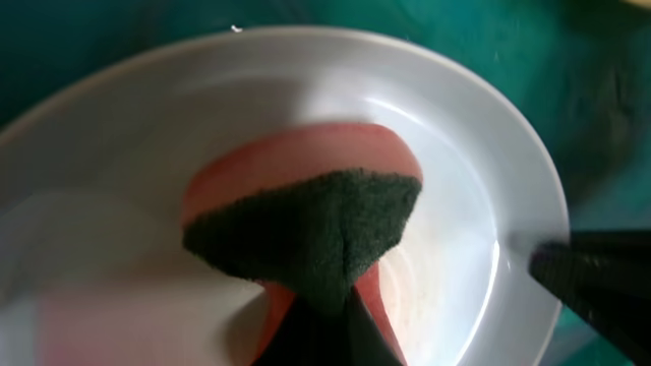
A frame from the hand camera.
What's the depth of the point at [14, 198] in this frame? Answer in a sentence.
Seen from the camera, the point at [14, 198] lies at a depth of 77 millimeters.
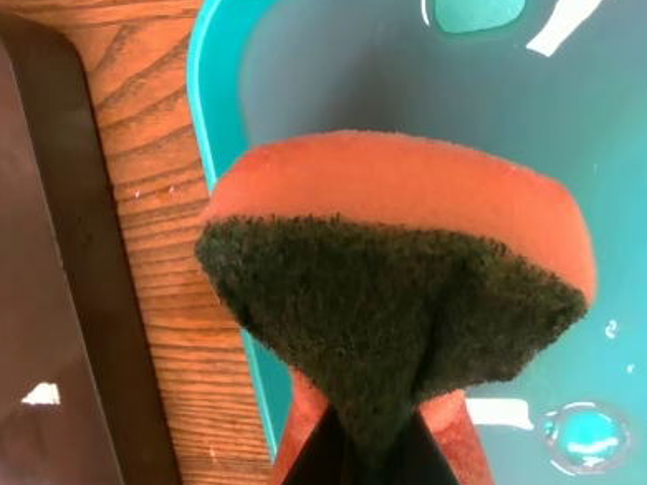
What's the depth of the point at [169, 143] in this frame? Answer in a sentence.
Seen from the camera, the point at [169, 143] lies at a depth of 213 millimeters.
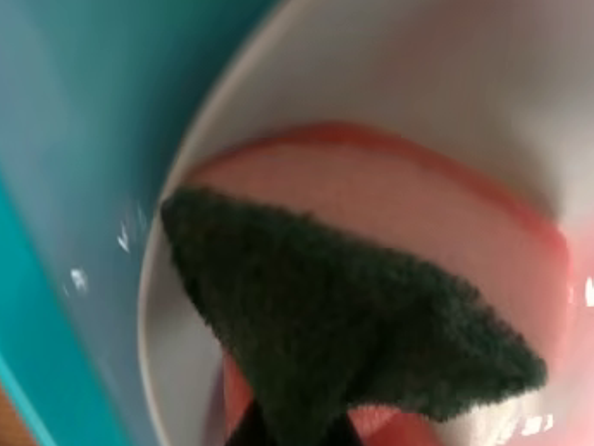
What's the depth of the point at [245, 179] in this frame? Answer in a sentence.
Seen from the camera, the point at [245, 179] lies at a depth of 81 millimeters.
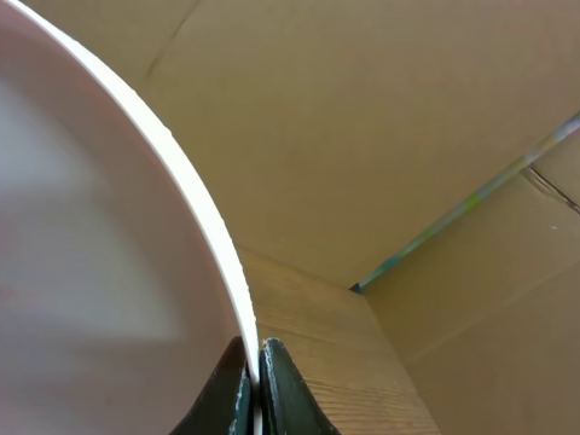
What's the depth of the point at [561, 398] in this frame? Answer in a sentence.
Seen from the camera, the point at [561, 398] lies at a depth of 673 millimeters.
